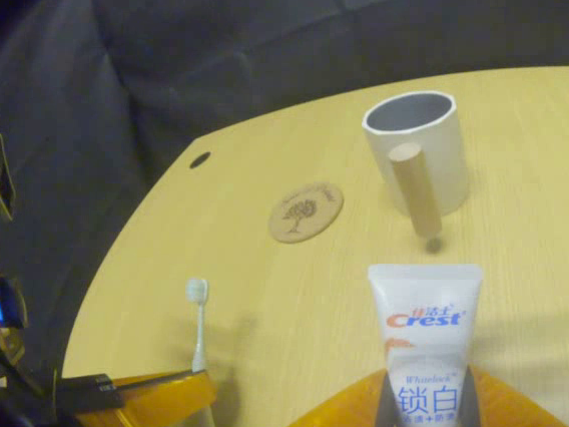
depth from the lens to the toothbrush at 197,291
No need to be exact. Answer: I'd estimate 0.22 meters.
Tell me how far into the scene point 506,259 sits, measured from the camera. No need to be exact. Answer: Depth: 0.19 meters.
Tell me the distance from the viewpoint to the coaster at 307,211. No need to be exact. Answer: About 0.35 meters from the camera.
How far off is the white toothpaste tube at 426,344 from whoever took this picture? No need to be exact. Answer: The white toothpaste tube at 426,344 sits about 0.10 meters away.
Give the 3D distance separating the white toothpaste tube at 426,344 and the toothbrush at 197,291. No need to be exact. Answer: It comes to 0.17 meters.
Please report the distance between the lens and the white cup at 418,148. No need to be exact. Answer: The camera is 0.18 meters from the white cup at 418,148.
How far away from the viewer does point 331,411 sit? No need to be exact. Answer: Point 331,411 sits about 0.10 meters away.
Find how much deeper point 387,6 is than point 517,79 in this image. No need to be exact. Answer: It's 0.11 meters deeper.
